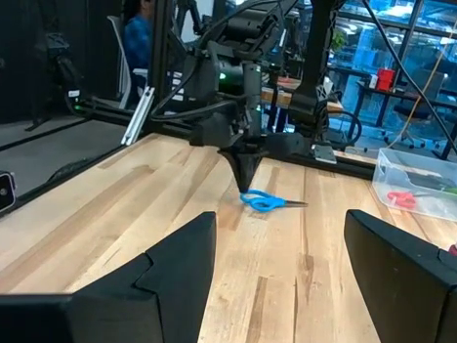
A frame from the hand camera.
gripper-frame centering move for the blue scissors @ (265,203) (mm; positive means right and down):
-1, 180
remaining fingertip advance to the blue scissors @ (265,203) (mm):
387
